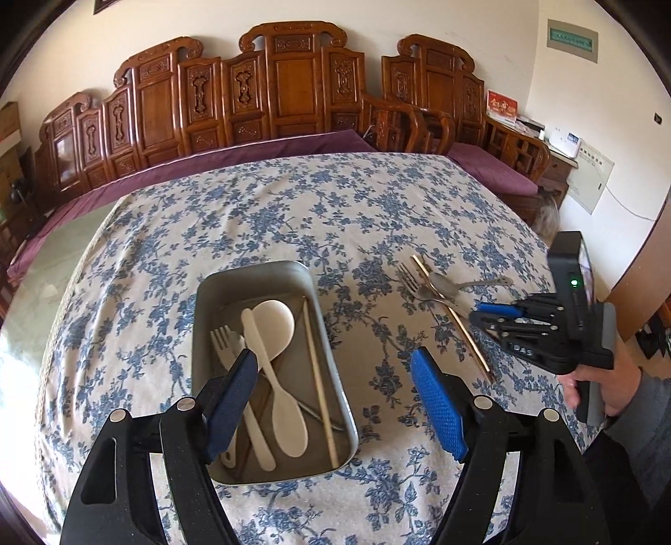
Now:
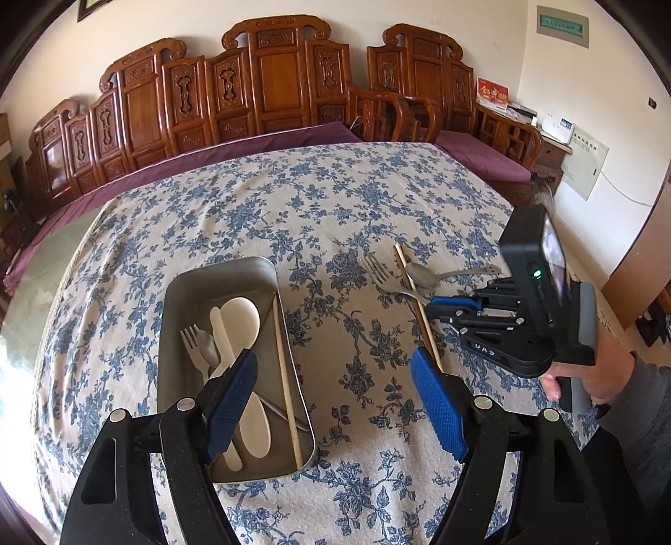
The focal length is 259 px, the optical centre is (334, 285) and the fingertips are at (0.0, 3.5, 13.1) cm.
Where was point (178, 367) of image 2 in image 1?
[207, 367]
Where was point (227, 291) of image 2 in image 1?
[258, 294]
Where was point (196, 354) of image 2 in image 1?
[227, 356]
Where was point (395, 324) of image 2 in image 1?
[419, 330]
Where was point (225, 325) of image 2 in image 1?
[258, 327]
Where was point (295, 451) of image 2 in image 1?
[331, 450]
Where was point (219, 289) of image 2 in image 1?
[251, 291]
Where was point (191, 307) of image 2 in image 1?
[218, 308]
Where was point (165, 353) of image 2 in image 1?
[196, 353]
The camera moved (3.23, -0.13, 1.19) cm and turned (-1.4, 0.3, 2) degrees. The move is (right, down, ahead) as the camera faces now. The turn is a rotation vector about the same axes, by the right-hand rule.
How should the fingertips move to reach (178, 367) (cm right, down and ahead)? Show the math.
In image 1: (207, 367)
Lens distortion: too large to triangulate
Estimated depth ≈ 20.7 cm
Right of the camera ≈ -15.2 cm
Down from the camera ≈ 7.9 cm
From the fingertips = (right, down, depth) - fingertips = (-15.2, 7.9, 20.7) - (0.0, 3.5, 13.1) = (-15.2, 4.4, 7.6) cm
Between the fingers? no
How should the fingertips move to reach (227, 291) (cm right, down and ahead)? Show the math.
In image 1: (258, 294)
Lens distortion: too large to triangulate
Estimated depth ≈ 28.3 cm
Right of the camera ≈ -12.5 cm
Down from the camera ≈ 0.8 cm
From the fingertips = (right, down, depth) - fingertips = (-12.5, 0.8, 28.3) - (0.0, 3.5, 13.1) = (-12.5, -2.7, 15.2) cm
Between the fingers? no
